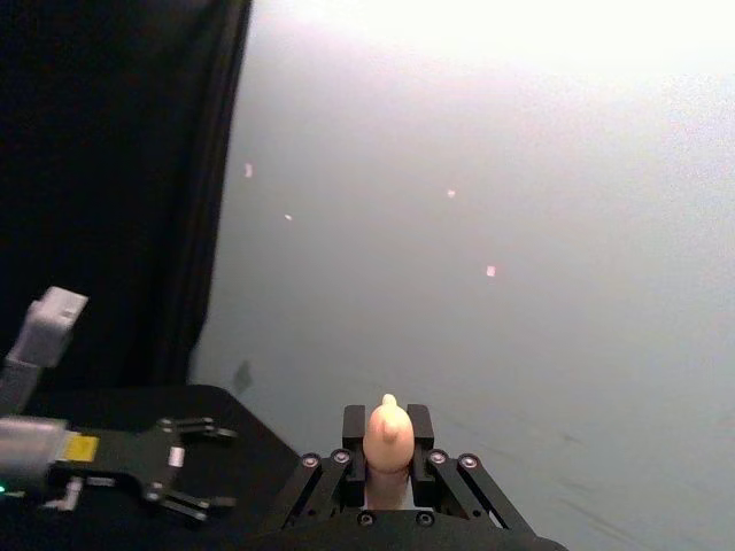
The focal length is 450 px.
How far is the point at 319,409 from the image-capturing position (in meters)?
0.714

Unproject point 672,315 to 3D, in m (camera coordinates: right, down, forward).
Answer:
(0.264, 0.034, 0.386)

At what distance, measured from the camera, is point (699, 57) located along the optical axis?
388 millimetres

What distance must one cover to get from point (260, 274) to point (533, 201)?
0.555 meters

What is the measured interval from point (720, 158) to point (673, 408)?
0.695ft

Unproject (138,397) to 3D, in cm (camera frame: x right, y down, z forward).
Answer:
(-40.9, 22.0, 81.0)

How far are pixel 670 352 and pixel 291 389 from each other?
56.3cm

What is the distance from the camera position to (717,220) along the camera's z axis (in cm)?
36.9

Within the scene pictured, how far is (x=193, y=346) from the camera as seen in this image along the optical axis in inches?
41.13

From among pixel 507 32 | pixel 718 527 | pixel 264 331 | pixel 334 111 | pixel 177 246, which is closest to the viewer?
pixel 718 527

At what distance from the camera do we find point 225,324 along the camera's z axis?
0.962 meters

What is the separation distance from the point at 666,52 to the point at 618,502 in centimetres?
41.0

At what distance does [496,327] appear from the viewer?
50.6cm

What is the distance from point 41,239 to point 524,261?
871 mm

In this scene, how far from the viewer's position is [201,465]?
64.6 centimetres

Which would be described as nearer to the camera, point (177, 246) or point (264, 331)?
point (264, 331)

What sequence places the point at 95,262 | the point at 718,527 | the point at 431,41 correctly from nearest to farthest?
1. the point at 718,527
2. the point at 431,41
3. the point at 95,262

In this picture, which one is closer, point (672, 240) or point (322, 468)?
point (322, 468)

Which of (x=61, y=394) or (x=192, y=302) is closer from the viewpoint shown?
(x=61, y=394)

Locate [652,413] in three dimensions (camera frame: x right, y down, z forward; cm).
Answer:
(25.0, 12.0, 39.0)

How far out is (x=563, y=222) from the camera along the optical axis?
46.2cm

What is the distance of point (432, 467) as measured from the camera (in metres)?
0.144
